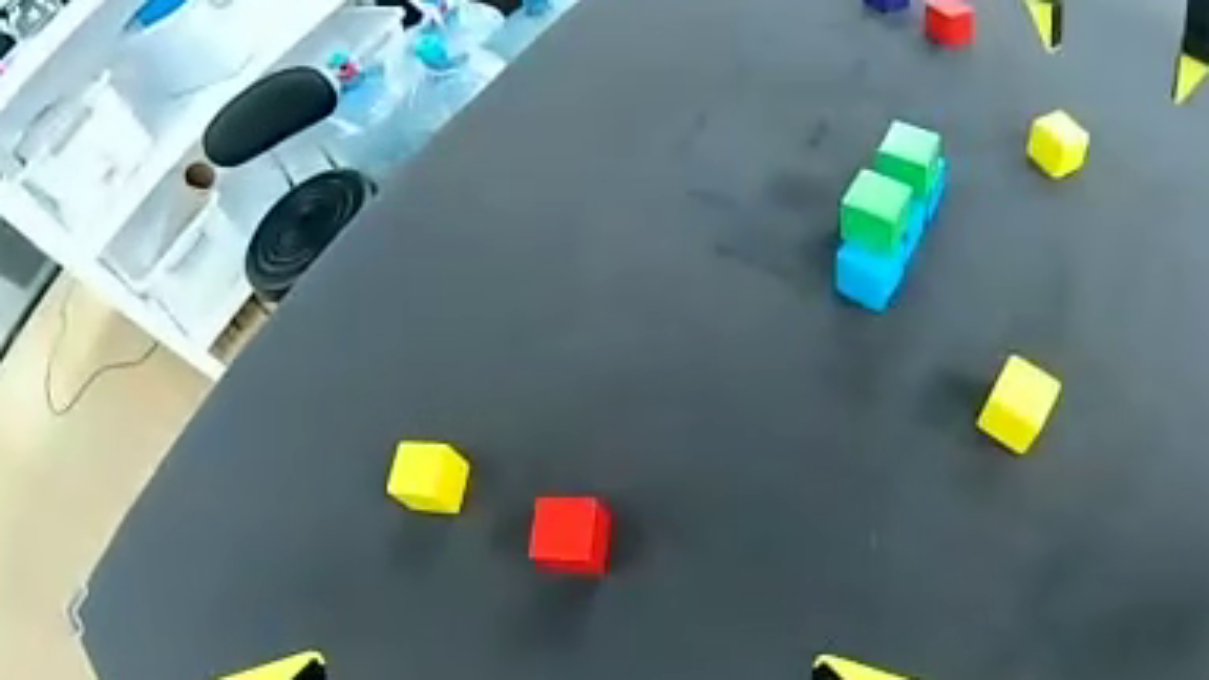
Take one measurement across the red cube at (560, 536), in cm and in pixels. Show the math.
Physical span ~ 3.7 cm
Endpoints: (530, 536), (609, 536)
Apparent span = 609 - 530 = 79 px
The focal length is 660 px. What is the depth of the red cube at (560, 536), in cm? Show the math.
Distance = focal length * physical span / apparent span = 660 * 3.7 / 79 = 30.9 cm
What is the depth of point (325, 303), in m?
0.469
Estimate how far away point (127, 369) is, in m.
1.832
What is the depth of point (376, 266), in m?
0.469
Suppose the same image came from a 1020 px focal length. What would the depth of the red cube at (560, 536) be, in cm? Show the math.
Distance = focal length * physical span / apparent span = 1020 * 3.7 / 79 = 47.8 cm
